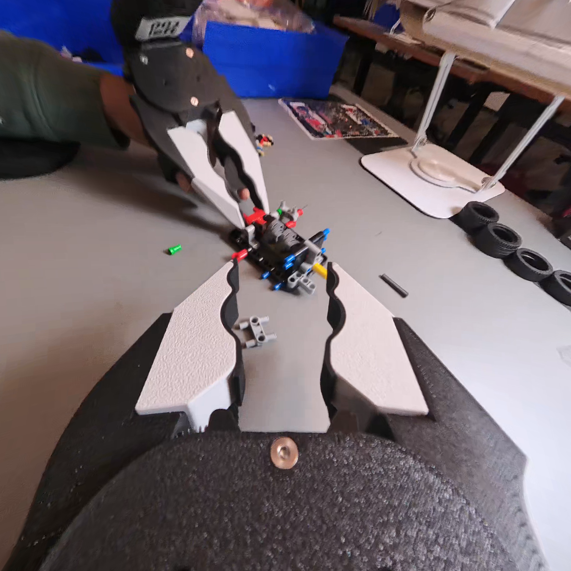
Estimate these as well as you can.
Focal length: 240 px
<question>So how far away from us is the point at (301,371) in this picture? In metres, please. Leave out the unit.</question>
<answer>0.179</answer>
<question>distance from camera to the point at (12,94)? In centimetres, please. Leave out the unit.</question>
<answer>21.6</answer>
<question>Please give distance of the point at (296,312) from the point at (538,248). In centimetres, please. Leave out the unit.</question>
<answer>36.1</answer>
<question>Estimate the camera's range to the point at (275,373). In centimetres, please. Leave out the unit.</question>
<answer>17.6</answer>
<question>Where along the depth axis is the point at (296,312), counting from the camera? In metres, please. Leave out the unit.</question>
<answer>0.209</answer>
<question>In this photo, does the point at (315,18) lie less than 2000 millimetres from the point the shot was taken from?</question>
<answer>no</answer>
